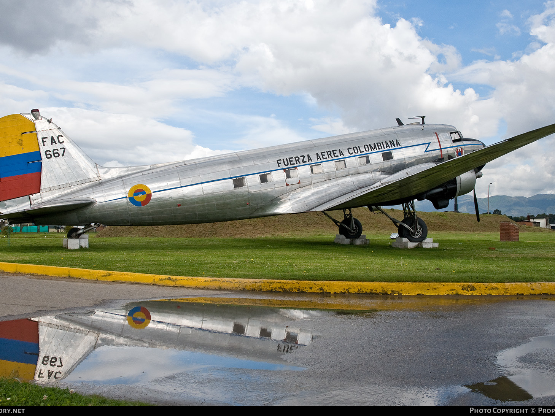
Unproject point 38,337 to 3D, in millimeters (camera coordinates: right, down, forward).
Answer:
(-2887, 1567, 5210)

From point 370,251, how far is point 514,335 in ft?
39.3

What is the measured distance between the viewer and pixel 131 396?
138 inches

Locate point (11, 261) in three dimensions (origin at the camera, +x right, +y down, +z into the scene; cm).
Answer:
(-739, 149, 1201)

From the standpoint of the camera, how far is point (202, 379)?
12.9 ft

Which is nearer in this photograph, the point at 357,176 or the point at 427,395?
the point at 427,395

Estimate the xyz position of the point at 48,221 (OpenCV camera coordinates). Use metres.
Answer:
(-8.35, 0.48, 15.78)

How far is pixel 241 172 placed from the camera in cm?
1750

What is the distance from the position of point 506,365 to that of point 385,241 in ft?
72.7

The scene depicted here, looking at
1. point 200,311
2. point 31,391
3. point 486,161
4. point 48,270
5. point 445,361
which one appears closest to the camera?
point 31,391

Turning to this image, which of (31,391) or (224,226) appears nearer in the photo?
(31,391)

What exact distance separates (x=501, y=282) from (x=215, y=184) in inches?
436

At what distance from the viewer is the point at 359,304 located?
24.7ft

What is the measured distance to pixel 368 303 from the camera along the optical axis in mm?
7584

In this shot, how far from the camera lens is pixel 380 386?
3767 millimetres

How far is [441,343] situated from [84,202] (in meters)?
13.9

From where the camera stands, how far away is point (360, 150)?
761 inches

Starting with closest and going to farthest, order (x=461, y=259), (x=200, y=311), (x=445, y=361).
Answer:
1. (x=445, y=361)
2. (x=200, y=311)
3. (x=461, y=259)

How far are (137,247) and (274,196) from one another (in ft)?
23.0

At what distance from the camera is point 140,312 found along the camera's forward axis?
6674 millimetres

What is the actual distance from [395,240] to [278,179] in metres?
6.15

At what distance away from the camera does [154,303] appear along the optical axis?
7416 mm
